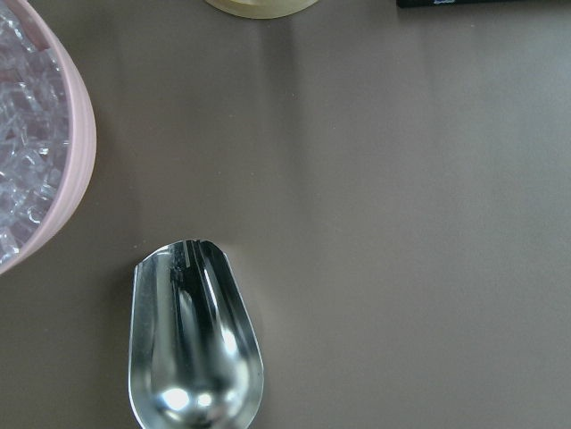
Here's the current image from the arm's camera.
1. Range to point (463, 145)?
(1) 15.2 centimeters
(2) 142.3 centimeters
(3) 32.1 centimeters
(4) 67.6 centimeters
3
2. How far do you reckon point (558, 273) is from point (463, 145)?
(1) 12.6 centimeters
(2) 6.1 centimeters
1
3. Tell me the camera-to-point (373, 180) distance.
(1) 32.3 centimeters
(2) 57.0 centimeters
1
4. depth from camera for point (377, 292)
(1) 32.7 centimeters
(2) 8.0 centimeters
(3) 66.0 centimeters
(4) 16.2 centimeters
1
